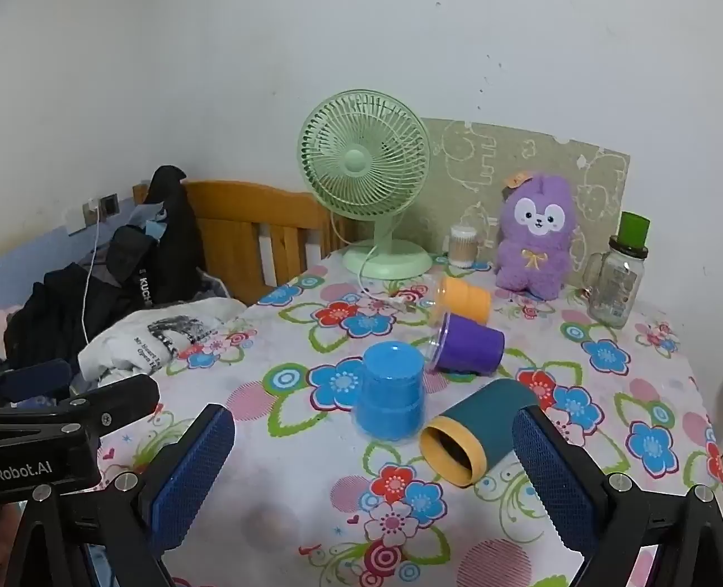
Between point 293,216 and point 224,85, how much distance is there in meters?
0.457

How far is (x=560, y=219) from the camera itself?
0.508 meters

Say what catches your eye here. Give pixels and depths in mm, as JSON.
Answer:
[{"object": "blue cup", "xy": [390, 391], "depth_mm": 274}, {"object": "purple cup", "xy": [468, 345], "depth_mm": 351}, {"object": "purple plush toy", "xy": [538, 236], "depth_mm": 516}, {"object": "green desk fan", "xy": [367, 175], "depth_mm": 496}, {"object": "orange cup", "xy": [465, 298], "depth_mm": 442}, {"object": "cotton-swab jar", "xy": [462, 247], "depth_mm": 644}]

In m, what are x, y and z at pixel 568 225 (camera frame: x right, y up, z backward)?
(0.353, 0.121, -0.509)

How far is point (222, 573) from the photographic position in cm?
17.6

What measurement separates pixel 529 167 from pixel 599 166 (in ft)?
0.461

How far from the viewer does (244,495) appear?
244mm

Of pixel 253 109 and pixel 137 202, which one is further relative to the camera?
pixel 137 202

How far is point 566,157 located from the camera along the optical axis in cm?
51.7

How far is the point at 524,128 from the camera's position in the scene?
0.533 meters

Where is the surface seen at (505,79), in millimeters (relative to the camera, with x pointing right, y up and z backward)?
(259, 400, -507)

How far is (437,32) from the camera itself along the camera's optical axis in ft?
1.698

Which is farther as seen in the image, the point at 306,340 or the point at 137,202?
the point at 137,202

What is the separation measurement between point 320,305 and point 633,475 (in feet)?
1.568

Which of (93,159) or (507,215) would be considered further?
(93,159)

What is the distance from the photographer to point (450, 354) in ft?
1.155

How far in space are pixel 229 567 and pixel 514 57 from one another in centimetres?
80.1

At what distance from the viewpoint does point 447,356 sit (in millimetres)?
354
